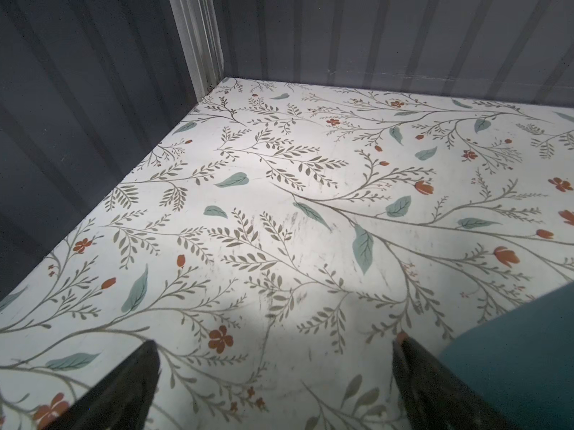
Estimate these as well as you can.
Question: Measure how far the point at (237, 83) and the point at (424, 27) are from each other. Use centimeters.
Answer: 26.3 cm

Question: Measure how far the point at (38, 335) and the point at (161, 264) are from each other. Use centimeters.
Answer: 7.9 cm

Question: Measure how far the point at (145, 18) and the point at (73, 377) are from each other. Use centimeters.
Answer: 36.6 cm

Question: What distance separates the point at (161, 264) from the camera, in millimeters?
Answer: 175 mm

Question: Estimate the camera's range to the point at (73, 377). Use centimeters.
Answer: 13.2 cm

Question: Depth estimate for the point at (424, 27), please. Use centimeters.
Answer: 32.2 cm

